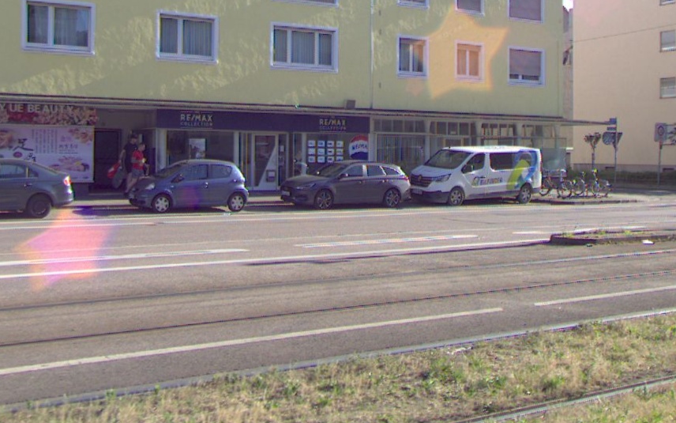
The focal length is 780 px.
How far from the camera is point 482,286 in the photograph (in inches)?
342

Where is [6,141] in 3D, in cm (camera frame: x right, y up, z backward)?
(-1025, 206, -2353)

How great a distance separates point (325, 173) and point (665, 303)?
688 inches

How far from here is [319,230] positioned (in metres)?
15.9

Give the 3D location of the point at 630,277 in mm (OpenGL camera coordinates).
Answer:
(3373, -709, -9272)

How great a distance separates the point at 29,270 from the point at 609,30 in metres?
49.2

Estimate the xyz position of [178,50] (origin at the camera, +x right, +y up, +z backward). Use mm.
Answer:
(-5578, 5374, -26593)

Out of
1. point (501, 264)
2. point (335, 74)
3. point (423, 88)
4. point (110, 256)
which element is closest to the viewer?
point (501, 264)

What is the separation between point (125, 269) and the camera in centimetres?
964

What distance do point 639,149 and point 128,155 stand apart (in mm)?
36718

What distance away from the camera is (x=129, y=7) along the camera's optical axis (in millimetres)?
25366

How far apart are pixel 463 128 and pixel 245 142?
12.9 m

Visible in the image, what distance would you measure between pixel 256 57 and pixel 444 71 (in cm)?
891

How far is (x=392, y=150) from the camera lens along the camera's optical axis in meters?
35.6

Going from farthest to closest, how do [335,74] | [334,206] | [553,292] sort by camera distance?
[335,74], [334,206], [553,292]

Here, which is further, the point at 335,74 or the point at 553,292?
the point at 335,74

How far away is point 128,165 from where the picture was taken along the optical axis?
24.7m

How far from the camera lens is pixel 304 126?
29233 millimetres

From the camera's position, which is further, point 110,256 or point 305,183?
point 305,183

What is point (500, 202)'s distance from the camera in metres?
26.4

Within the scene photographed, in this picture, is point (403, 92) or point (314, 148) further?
point (314, 148)

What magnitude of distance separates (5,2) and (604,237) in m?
19.1

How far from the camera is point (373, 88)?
102 feet
